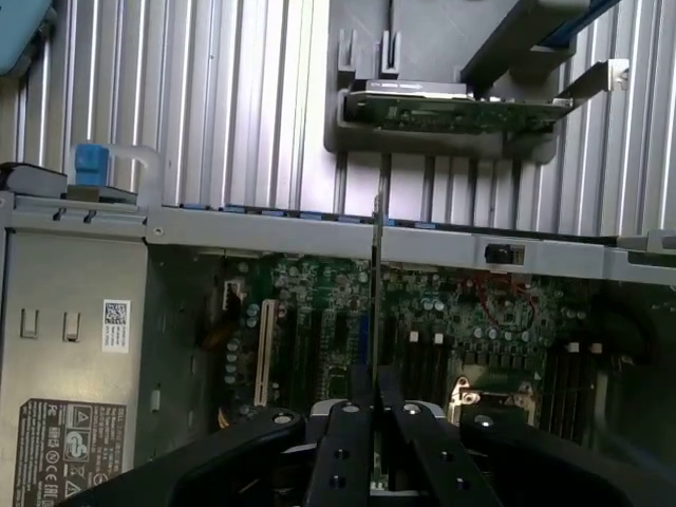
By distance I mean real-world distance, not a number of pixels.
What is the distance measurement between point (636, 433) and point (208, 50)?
0.472 meters

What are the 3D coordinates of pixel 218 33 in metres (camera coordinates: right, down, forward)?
(-0.103, -0.196, 0.358)

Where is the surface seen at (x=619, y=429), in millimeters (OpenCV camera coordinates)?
(233, 141, 340)

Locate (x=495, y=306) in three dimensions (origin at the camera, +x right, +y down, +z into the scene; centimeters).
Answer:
(13.7, 4.2, 35.7)

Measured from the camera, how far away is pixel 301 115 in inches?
14.30

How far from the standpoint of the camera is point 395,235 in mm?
199

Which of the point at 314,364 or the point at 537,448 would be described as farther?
the point at 314,364

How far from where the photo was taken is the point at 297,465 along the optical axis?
0.328 ft

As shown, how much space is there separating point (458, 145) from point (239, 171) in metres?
0.194

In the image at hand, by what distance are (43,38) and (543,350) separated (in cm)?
50.2

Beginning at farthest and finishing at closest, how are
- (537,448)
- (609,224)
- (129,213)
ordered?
1. (609,224)
2. (129,213)
3. (537,448)

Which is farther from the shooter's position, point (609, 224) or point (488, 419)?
point (609, 224)

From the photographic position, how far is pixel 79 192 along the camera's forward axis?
0.660 feet

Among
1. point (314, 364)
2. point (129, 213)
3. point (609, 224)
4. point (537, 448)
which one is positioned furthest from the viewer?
point (609, 224)

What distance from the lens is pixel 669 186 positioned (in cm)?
38.3

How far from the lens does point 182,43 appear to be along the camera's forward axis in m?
0.356

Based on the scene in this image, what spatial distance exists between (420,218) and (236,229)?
217mm

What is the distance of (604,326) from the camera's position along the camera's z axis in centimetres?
35.7

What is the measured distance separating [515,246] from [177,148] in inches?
11.31

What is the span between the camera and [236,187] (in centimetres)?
36.2

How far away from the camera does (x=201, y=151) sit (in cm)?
35.9

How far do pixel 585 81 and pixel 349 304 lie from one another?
0.233m
